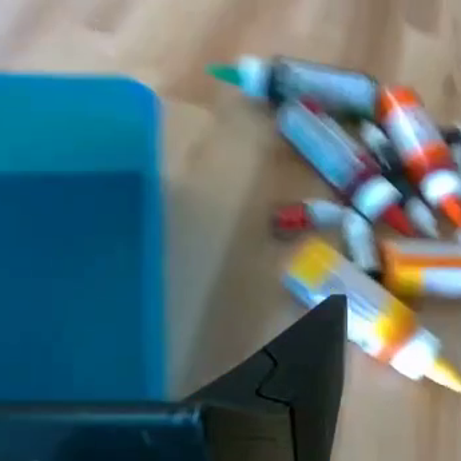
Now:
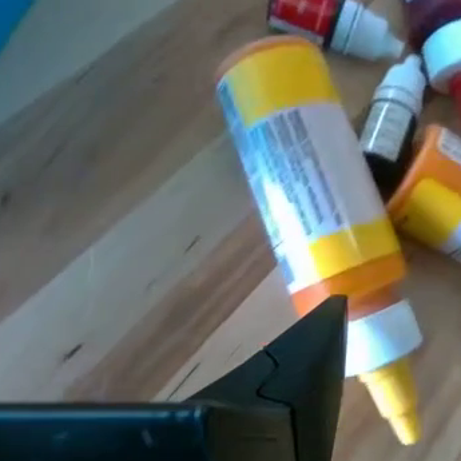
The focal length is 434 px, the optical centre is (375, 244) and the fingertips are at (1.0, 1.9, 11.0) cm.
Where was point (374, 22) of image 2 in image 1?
[323, 203]
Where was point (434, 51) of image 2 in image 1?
[361, 204]
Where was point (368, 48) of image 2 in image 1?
[328, 217]
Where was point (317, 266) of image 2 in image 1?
[381, 336]
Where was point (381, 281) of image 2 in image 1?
[407, 327]
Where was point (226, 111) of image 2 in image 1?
[296, 290]
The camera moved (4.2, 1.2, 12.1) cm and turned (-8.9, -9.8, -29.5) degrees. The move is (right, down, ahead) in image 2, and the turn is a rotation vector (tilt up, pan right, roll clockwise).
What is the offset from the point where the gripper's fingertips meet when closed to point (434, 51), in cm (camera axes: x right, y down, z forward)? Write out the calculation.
In image 1: (361, 204)
Lens distortion: small
Without the rotation = (361, 204) rotated by (8.9, 9.8, 29.5) degrees = (473, 154)
Shift in y = 154 - 51 = 103 px
Pixels from centre = 154 - 244 = -90 px
Depth = (focal length · move down - pixels from centre · move ahead) / shift = (434 · 1.2 - (-90) · 12.1) / 103 = (520.8 - (-1089)) / 103 = 1609.8 / 103 = 15.6 cm
Right of the camera = (x - centre x) · depth / focal length = (434 - 375) · 15.6 / 434 = 2.1 cm
Down from the camera = (y - centre y) · depth / focal length = (51 - 244) · 15.6 / 434 = -6.9 cm
From the fingertips = (right, down, depth) - fingertips = (2.1, -6.9, 15.6) - (1.0, 1.9, 11.0) = (1.1, -8.8, 4.6) cm
Would closing now pinch that exact spot? no
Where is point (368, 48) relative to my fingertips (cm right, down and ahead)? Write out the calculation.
In image 1: (328, 217)
Lens distortion: small
Without the rotation = (328, 217) rotated by (8.9, 9.8, 29.5) degrees = (436, 150)
Shift in y = 150 - 48 = 102 px
Pixels from centre = 150 - 244 = -94 px
Depth = (focal length · move down - pixels from centre · move ahead) / shift = (434 · 1.2 - (-94) · 12.1) / 102 = (520.8 - (-1137.4)) / 102 = 1658.2 / 102 = 16.3 cm
Right of the camera = (x - centre x) · depth / focal length = (368 - 375) · 16.3 / 434 = -0.3 cm
Down from the camera = (y - centre y) · depth / focal length = (48 - 244) · 16.3 / 434 = -7.4 cm
From the fingertips = (right, down, depth) - fingertips = (-0.3, -7.4, 16.3) - (1.0, 1.9, 11.0) = (-1.3, -9.3, 5.3) cm
Would closing now pinch that exact spot? no
